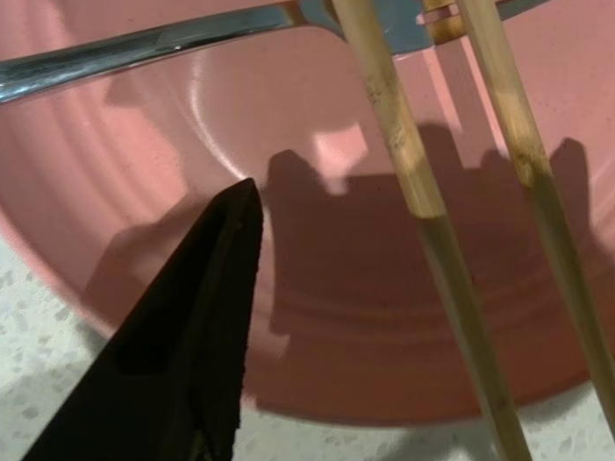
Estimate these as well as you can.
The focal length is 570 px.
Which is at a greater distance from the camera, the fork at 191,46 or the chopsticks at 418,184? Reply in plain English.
It's the fork.
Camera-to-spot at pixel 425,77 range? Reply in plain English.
It's about 15.1 cm away.
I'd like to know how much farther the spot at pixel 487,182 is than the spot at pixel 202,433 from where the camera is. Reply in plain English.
Roughly 6.5 cm.
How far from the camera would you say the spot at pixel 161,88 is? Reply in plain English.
Around 15.6 cm.
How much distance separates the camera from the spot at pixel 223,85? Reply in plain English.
Approximately 15.7 cm.
